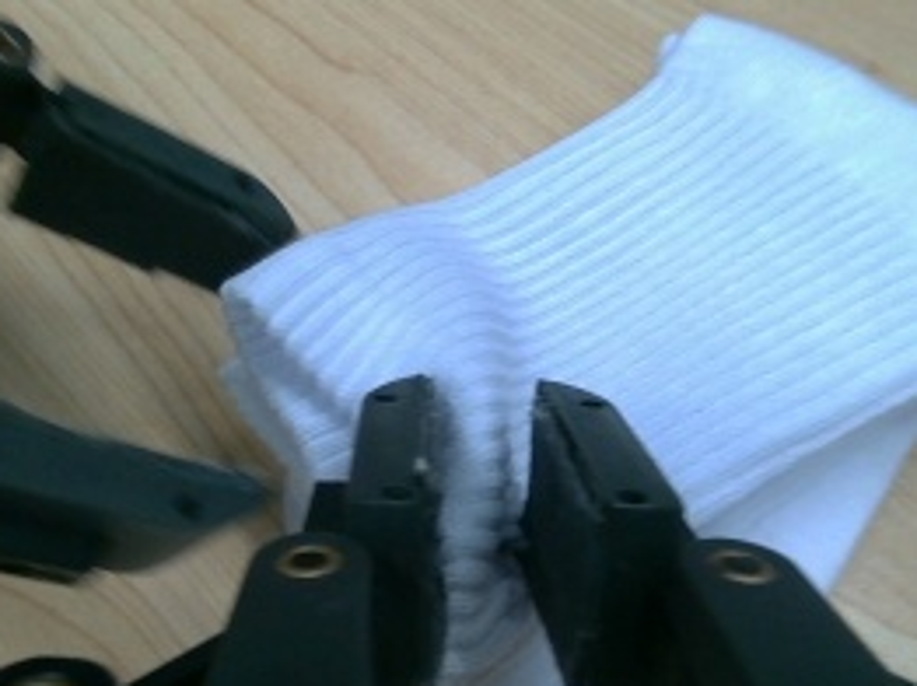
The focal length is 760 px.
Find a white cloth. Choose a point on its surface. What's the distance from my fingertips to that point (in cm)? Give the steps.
Where the fingertips would meet: at (478, 464), depth ≈ 11.2 cm
White cloth: at (792, 257), depth ≈ 10.8 cm
Forward = object depth − fingertip depth = 10.8 − 11.2 = -0.4 cm
Right of the fingertips ≈ 4.4 cm
Down from the fingertips ≈ -3.0 cm
Straight-line distance = √(forward² + right² + down²) = √((-0.4)² + 4.4² + (-3.0)²) = 5.3 cm
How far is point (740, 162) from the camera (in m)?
0.122
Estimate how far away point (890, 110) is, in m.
0.125
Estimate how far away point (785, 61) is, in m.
0.135
